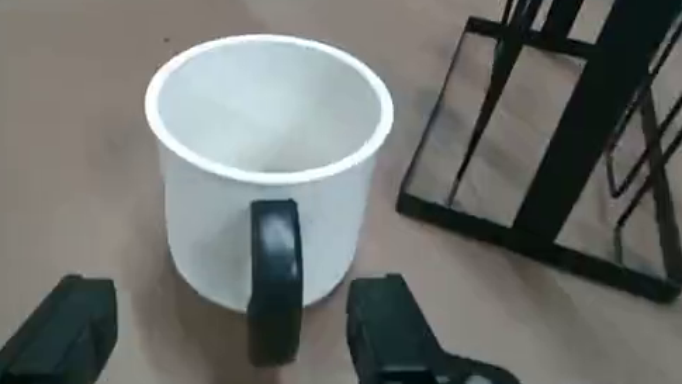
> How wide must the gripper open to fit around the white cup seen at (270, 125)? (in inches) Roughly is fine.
Approx. 3 inches
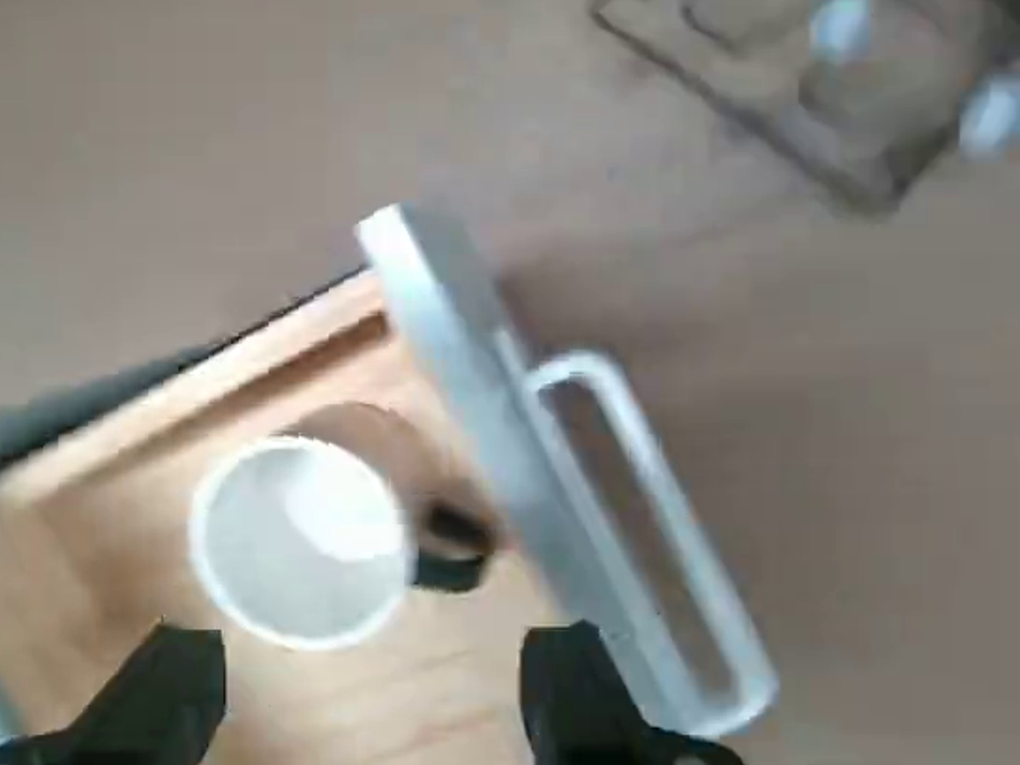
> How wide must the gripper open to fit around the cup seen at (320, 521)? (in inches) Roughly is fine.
Approx. 5 inches
